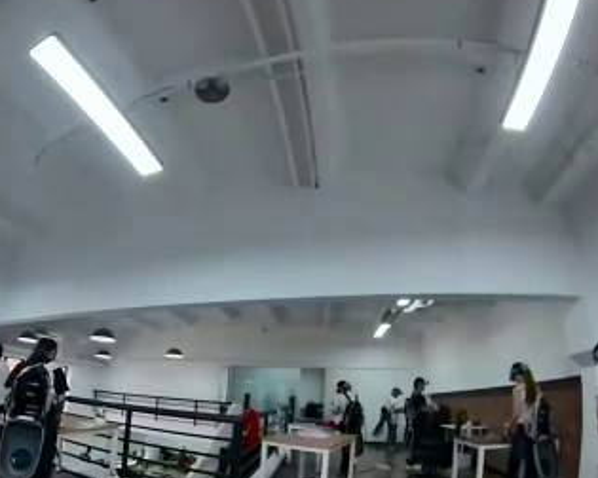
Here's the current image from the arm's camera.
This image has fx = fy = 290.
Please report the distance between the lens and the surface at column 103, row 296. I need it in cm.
304.0cm
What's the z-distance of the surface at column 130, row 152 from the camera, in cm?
190.1cm
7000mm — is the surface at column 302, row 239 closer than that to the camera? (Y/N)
Y
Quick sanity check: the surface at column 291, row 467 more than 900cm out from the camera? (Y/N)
N
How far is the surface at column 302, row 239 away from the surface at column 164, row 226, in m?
1.743m
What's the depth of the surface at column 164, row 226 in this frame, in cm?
344.7cm
